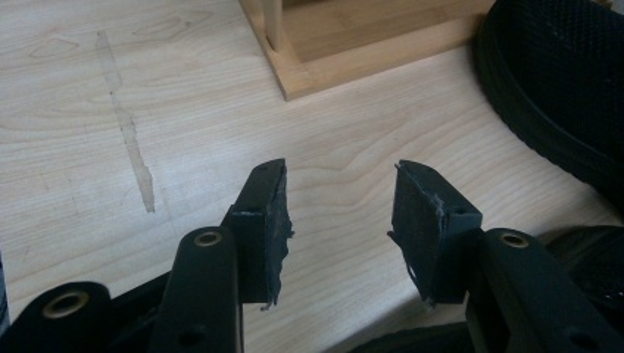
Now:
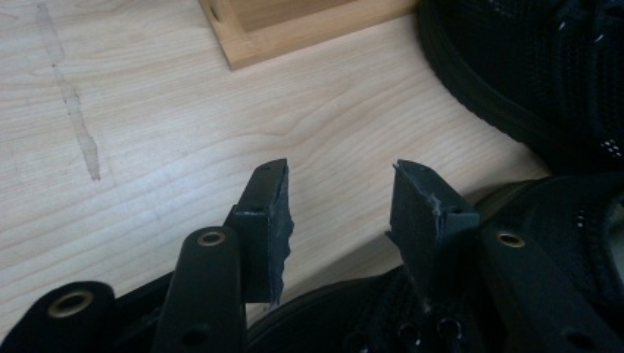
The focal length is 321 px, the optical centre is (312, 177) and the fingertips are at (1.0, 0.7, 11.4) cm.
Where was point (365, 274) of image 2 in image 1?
[427, 322]
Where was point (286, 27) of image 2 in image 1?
[342, 58]
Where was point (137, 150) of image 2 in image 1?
[192, 182]
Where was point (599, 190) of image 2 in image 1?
out of view
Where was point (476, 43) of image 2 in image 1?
[543, 80]
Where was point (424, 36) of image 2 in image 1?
[481, 67]
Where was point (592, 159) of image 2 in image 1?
out of view
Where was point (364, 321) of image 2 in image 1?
out of view
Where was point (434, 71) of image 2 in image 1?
[492, 105]
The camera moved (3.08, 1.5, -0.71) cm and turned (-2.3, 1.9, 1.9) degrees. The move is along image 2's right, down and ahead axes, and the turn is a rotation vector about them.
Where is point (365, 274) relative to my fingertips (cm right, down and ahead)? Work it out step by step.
Same point in image 1: (427, 322)
Lens distortion: small
With the camera's turn undone = (427, 322) rotated by (2.3, -1.9, -1.9) degrees = (418, 302)
Parallax in x = 418 - 365 = 53 px
Pixels from centre = 418 - 312 = 106 px
Depth = (focal length · move right - pixels from centre · move ahead) / parallax = (321 · 3.08 - 106 · (-0.71)) / 53 = (988.68 - (-75.26)) / 53 = 1063.94 / 53 = 20.1 cm
Right of the camera = (x - centre x) · depth / focal length = (365 - 312) · 20.1 / 321 = 3.3 cm
Down from the camera = (y - centre y) · depth / focal length = (274 - 177) · 20.1 / 321 = 6.1 cm
Offset = (right, down, depth) - fingertips = (3.3, 6.1, 20.1) - (1.0, 0.7, 11.4) = (2.3, 5.4, 8.7) cm
Is that point where the fingertips would close? no
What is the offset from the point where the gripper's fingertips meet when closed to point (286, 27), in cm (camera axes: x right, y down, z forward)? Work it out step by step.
Same point in image 1: (342, 58)
Lens distortion: small
With the camera's turn undone = (342, 58) rotated by (2.3, -1.9, -1.9) degrees = (327, 43)
Parallax in x = 327 - 286 = 41 px
Pixels from centre = 327 - 312 = 15 px
Depth = (focal length · move right - pixels from centre · move ahead) / parallax = (321 · 3.08 - 15 · (-0.71)) / 41 = (988.68 - (-10.65)) / 41 = 999.33 / 41 = 24.4 cm
Right of the camera = (x - centre x) · depth / focal length = (286 - 312) · 24.4 / 321 = -2.0 cm
Down from the camera = (y - centre y) · depth / focal length = (27 - 177) · 24.4 / 321 = -11.4 cm
Offset = (right, down, depth) - fingertips = (-2.0, -11.4, 24.4) - (1.0, 0.7, 11.4) = (-3.0, -12.1, 13.0) cm
Is that point where the fingertips would close? no
